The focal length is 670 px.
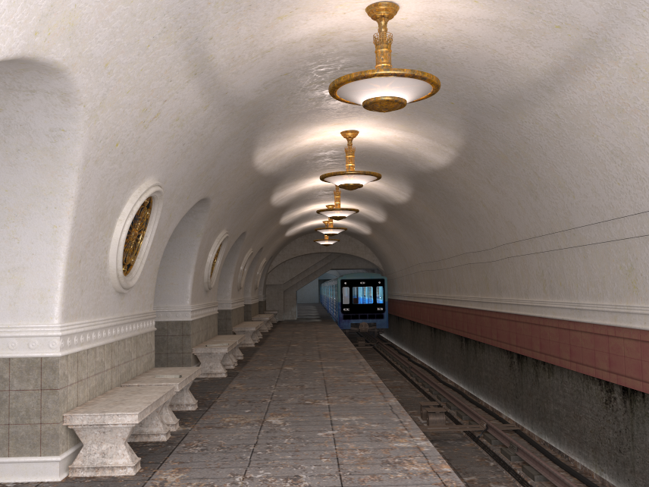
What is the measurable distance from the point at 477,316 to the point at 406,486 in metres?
9.74

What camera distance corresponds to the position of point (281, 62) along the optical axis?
6.97m

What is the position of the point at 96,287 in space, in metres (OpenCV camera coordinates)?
(-2.13, 0.41, 6.28)

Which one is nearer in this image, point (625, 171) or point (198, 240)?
point (625, 171)

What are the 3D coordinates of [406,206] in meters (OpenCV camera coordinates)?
(2.02, -0.91, 16.68)

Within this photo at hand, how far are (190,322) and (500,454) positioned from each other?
5.37 m

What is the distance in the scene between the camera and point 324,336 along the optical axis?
67.7ft

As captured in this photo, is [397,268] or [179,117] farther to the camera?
[397,268]

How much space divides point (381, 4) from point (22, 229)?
359 centimetres

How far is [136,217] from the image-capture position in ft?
23.1

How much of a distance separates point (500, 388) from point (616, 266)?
5876mm

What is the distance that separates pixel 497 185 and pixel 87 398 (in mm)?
6829

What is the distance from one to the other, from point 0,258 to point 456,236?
1071 cm

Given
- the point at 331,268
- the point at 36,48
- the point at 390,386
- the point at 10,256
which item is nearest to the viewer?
the point at 36,48

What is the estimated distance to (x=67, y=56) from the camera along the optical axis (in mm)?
4076

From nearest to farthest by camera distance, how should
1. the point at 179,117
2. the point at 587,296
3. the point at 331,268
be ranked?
1. the point at 179,117
2. the point at 587,296
3. the point at 331,268

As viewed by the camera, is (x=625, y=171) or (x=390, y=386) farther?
(x=390, y=386)

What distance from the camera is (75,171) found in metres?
5.13

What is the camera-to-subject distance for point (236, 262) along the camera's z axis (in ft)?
56.7

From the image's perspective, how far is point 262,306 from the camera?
29309 millimetres

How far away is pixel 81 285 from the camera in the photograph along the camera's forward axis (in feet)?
19.2

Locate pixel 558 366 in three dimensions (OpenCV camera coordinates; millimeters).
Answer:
(3472, 1818, 9968)

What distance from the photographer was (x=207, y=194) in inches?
388
